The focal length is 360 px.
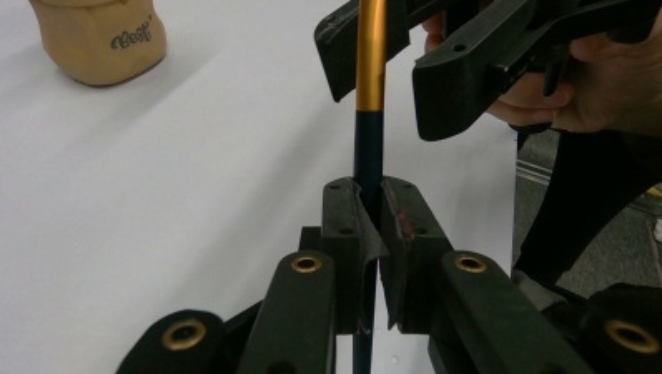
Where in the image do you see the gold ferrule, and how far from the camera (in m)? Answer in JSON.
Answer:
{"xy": [371, 59], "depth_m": 0.084}

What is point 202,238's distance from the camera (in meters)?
0.208

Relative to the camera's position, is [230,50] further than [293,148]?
Yes

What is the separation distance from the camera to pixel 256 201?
0.229 metres

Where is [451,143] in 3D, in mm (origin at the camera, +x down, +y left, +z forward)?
(-34, -96, 288)

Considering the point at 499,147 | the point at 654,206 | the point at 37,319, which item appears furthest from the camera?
the point at 654,206

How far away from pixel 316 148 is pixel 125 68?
0.162m

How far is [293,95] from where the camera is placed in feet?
0.994

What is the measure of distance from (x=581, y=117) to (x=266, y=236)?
0.188 meters

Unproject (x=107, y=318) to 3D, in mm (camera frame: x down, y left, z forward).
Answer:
(64, 109, 175)

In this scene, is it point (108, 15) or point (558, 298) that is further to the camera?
point (558, 298)

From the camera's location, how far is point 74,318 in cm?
17.3

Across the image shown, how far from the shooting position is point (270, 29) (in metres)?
0.366

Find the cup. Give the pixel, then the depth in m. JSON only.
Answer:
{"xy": [98, 30], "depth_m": 0.250}

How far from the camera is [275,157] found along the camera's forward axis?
25.6 centimetres

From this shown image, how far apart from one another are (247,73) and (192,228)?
16.0 cm

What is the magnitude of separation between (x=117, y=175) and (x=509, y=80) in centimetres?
22.9

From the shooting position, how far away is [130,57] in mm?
276

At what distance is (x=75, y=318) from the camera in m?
0.173
